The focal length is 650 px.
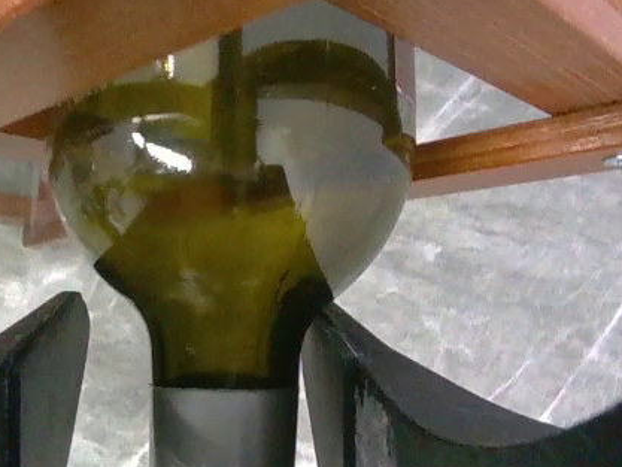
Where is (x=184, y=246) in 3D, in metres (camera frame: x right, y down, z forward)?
(-0.021, 0.002, 0.107)

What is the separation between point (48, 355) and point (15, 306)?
172 millimetres

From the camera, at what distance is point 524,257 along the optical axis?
0.293 meters

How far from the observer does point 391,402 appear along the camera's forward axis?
85 mm

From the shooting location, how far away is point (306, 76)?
10.4 cm

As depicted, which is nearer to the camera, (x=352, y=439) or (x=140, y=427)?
(x=352, y=439)

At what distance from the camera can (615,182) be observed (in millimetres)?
303

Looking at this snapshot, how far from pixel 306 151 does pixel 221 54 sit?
0.067 ft

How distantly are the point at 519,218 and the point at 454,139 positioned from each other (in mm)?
161

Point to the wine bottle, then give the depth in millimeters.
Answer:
(231, 234), 107 millimeters

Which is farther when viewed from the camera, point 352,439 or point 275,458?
point 275,458

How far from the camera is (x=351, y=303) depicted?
0.282 meters

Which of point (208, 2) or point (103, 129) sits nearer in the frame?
point (208, 2)

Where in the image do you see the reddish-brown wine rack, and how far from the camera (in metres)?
(67, 11), 0.067 metres

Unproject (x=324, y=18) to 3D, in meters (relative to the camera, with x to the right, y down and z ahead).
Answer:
(0.002, -0.034, 0.104)

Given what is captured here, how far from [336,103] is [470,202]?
19.8 centimetres

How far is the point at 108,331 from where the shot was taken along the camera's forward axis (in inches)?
10.55

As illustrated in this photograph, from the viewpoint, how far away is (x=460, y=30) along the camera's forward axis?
9.5cm

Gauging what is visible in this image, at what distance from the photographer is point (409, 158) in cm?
12.5
